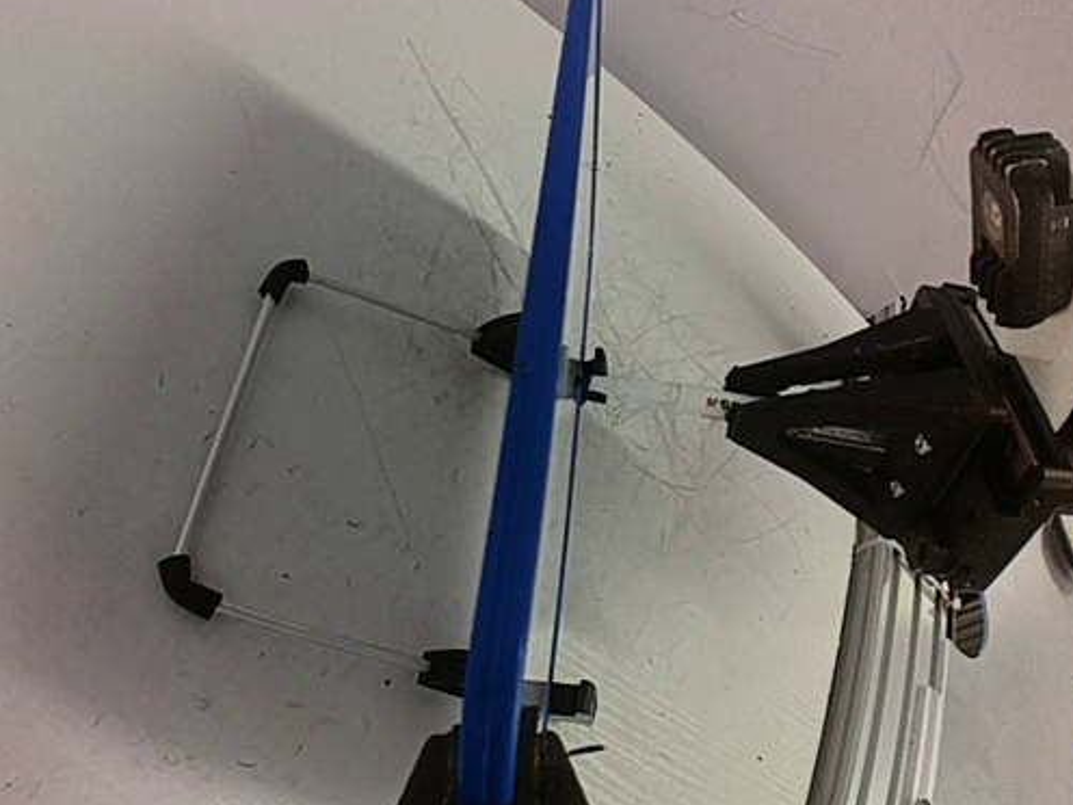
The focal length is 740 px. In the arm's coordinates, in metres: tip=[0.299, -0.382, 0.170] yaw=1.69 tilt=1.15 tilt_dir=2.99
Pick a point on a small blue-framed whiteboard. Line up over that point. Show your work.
Small blue-framed whiteboard: at (528, 524)
Going straight down, the gripper lands at: (251, 793)
Error right in the picture ≈ -0.015 m, ignoring height (the point only appears right of the landing spot because of the viewpoint)
Error up in the picture ≈ 0.021 m
Picture right, in the arm's axes = (cos(yaw), sin(yaw)) = (cos(1.69), sin(1.69)) = (-0.119, 0.993)
Picture up, in the arm's axes = (-sin(yaw), cos(yaw)) = (-0.993, -0.119)
Move = error right × picture right + error up × picture up = -0.015 × (-0.119, 0.993) + 0.021 × (-0.993, -0.119) = (-0.019, -0.017) m
Target = tip + move = (0.299, -0.382) + (-0.019, -0.017) = (0.280, -0.399) m
Length of the move = √((-0.019)² + (-0.017)²) = 0.025 m
Lined up already (within 0.02 m)? 0.025 ≥ 0.02, so no
